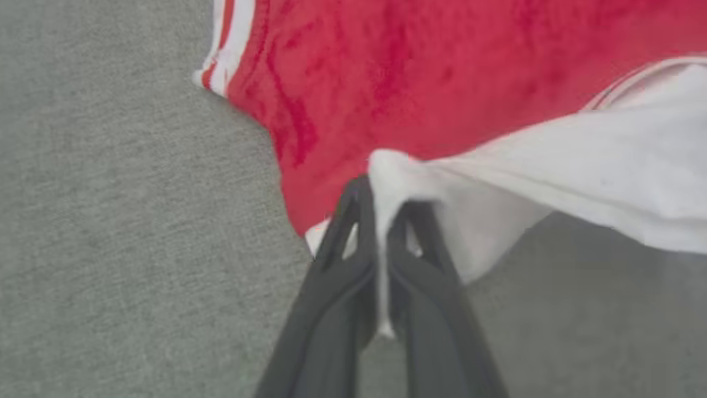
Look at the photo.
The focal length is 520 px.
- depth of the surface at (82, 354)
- I'd estimate 16.5 cm.
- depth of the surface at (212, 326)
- I'd estimate 16.4 cm.
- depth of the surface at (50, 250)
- I'd estimate 17.7 cm.
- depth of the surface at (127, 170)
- I'd estimate 18.5 cm.
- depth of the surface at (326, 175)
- I'd estimate 17.5 cm.
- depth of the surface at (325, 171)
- I'd estimate 17.6 cm.
